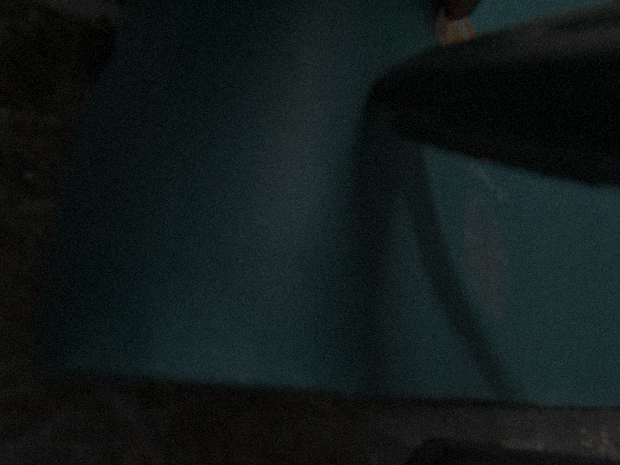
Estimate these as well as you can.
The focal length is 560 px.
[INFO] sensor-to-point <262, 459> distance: 3.6 inches
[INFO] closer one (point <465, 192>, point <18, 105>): Point <18, 105>
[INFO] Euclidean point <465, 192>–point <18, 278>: 3.1 inches
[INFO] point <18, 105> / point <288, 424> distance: 2.5 inches
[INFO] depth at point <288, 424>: 3.8 inches
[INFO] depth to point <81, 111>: 3.6 inches
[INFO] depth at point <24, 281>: 3.2 inches
